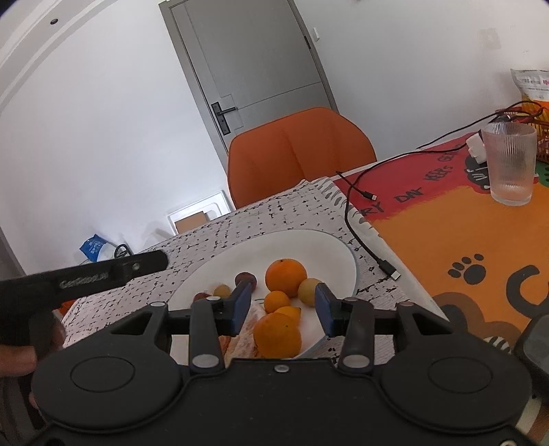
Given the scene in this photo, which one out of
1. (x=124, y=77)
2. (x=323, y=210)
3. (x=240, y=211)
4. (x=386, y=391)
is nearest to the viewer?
(x=386, y=391)

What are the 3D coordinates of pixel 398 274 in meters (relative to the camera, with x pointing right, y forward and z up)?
(0.110, 0.221, -0.045)

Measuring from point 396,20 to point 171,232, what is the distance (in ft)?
6.26

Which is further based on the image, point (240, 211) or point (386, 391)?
point (240, 211)

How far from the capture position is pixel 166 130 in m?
1.55

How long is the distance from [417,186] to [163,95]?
5.593ft

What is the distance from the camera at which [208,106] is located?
1.53 m

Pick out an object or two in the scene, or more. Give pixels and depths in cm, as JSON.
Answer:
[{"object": "oranges", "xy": [285, 277], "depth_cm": 24.2}, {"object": "white plate", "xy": [347, 261], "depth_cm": 22.5}]

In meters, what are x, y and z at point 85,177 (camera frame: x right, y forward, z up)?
(-1.563, 1.564, 0.394)

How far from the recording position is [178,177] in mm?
1692

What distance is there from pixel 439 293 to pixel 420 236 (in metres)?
0.10

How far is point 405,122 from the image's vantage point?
36.73 inches

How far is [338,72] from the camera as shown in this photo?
4.347 ft

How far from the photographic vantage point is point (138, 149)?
61.72 inches

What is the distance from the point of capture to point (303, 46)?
1.44m

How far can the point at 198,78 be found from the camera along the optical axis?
1439 mm

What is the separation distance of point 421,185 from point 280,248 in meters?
0.27

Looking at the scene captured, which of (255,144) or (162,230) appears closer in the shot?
(255,144)
